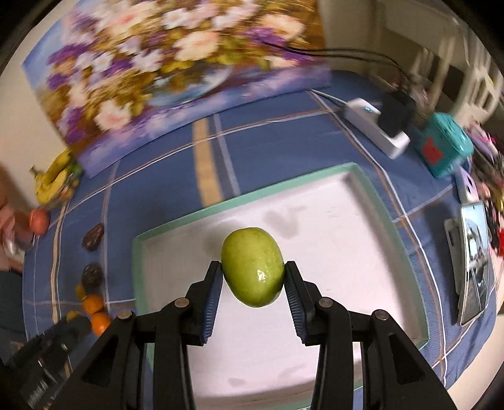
the green fruit at x=252, y=261 is the destination; in depth from the camera, the tray at x=328, y=219 goes closer
Carrying the green fruit at x=252, y=261 to the flower painting at x=121, y=79 means a horizontal move to the left in the frame.
The side of the image the tray at x=328, y=219 must move toward to reach the green fruit at x=252, y=261 is the left.
the on-screen vertical direction for getting the flower painting at x=121, y=79 to the green fruit at x=252, y=261 is down
Along the image's vertical axis, the flower painting at x=121, y=79 is displaced from the tray at x=328, y=219 in this direction: up.
the depth move for the flower painting at x=121, y=79 to reach the green fruit at x=252, y=261, relative to the camera, is closer
